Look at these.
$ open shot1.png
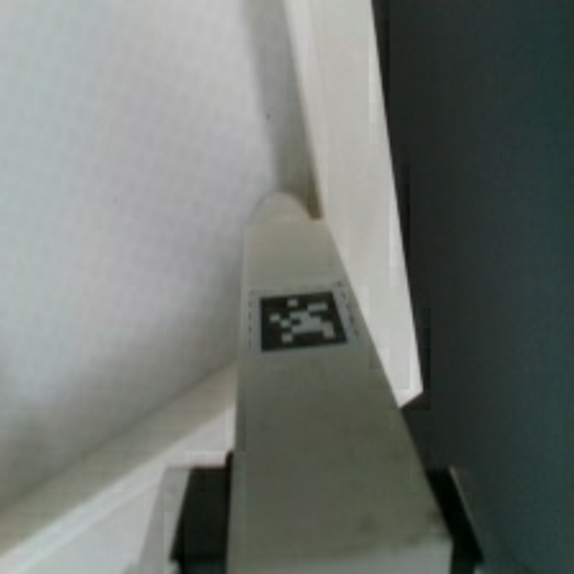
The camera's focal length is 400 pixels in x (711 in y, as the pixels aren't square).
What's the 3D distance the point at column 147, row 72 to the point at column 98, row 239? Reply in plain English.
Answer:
The vector from the point at column 147, row 72 to the point at column 98, row 239 has a length of 45 millimeters.
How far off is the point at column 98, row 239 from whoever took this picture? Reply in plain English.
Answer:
The point at column 98, row 239 is at a depth of 173 millimeters.
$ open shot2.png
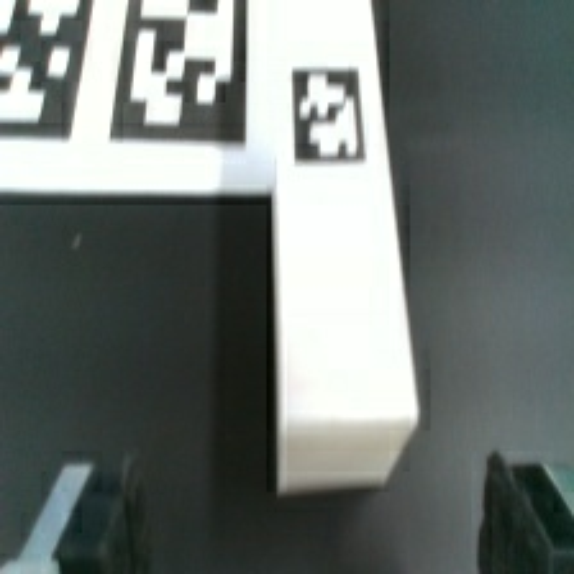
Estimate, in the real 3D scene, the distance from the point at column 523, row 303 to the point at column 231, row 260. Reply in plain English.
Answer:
A straight line from the point at column 523, row 303 to the point at column 231, row 260 would be 98 millimeters long.
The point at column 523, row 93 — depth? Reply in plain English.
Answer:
From the viewpoint of this photo, the point at column 523, row 93 is 163 millimeters away.
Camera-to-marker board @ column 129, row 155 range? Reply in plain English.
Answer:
The distance between the lens and the marker board @ column 129, row 155 is 143 millimeters.
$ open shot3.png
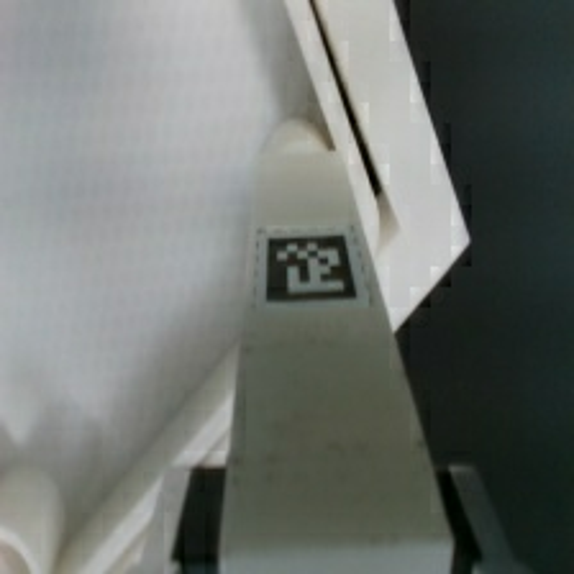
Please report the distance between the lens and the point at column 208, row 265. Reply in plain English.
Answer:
The point at column 208, row 265 has a depth from the camera of 180 millimeters.
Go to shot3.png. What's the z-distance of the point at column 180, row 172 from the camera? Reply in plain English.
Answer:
The camera depth at the point at column 180, row 172 is 171 millimeters.
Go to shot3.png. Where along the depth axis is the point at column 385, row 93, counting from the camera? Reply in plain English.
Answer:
Relative to the camera, the point at column 385, row 93 sits at a depth of 143 millimeters.
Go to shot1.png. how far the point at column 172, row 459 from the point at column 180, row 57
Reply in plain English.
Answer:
The vector from the point at column 172, row 459 to the point at column 180, row 57 has a length of 93 millimeters.
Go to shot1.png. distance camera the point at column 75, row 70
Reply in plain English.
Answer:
The camera depth at the point at column 75, row 70 is 160 millimeters.
